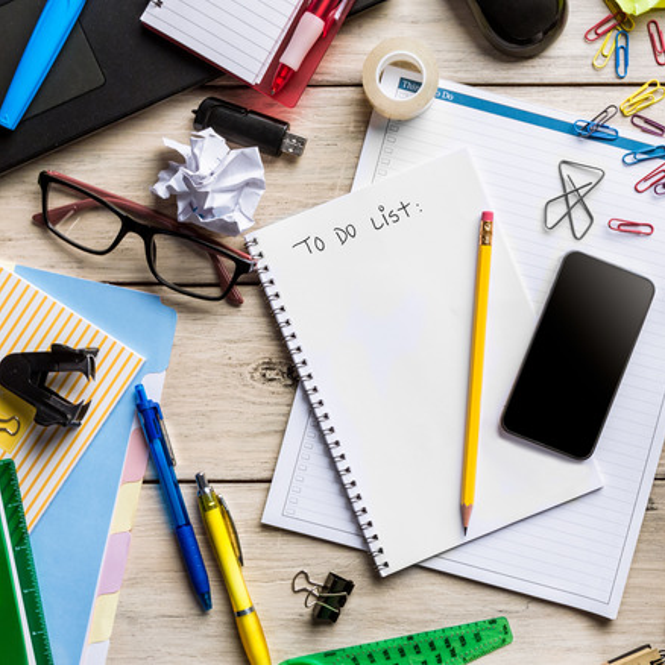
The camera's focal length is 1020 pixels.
The spiral notebook at pixel x=410, y=357 and the spot at x=515, y=559 are 13.8 cm apart.
The black smartphone at pixel x=577, y=356 has a depth from the camera of 60.9 cm.
The estimated depth of the spiral notebook at pixel x=410, y=357 from the camera is 61.3 cm.
The spiral binding wire at pixel x=316, y=403 sits 60.9 cm from the camera.
Taking depth into account, the spiral binding wire at pixel x=316, y=403 and the yellow pencil at pixel x=477, y=371 are 9.8 cm apart.
As far as I can tell, the eyeglasses at pixel x=161, y=240 are 61.3 cm from the camera.
